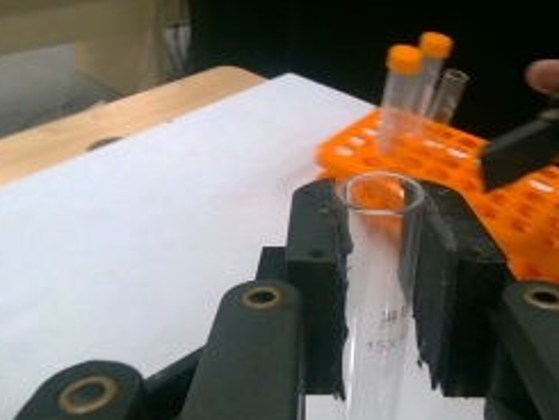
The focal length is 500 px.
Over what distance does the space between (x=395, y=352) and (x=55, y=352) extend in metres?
0.227

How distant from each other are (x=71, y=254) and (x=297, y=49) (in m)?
1.178

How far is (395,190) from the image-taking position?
97 mm

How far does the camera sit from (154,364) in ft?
0.883

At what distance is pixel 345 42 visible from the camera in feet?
4.156

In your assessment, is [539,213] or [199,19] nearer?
[539,213]

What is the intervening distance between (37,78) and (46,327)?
214.5cm

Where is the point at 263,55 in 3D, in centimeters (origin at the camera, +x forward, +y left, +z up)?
(150.2, 4.4, 46.3)

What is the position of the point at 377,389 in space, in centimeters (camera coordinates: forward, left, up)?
(9.8, -2.0, -3.6)

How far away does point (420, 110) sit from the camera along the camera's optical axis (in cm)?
39.1

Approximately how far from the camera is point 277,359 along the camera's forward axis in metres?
0.062

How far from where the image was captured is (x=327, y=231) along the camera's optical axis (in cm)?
9.0

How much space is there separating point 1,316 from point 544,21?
99.8 cm

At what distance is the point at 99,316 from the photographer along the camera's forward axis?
0.961ft

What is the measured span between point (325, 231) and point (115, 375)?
42 millimetres

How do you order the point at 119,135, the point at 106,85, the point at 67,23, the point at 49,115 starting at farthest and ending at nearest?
the point at 106,85, the point at 49,115, the point at 67,23, the point at 119,135

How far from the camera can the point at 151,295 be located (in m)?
0.309

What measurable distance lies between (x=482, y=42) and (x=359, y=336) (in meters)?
1.071

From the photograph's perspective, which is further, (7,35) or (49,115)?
(49,115)

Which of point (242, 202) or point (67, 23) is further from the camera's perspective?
point (67, 23)

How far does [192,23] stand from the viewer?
56.98 inches

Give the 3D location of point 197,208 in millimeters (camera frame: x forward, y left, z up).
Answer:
(383, 61, 1)

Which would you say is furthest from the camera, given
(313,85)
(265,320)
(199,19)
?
(199,19)
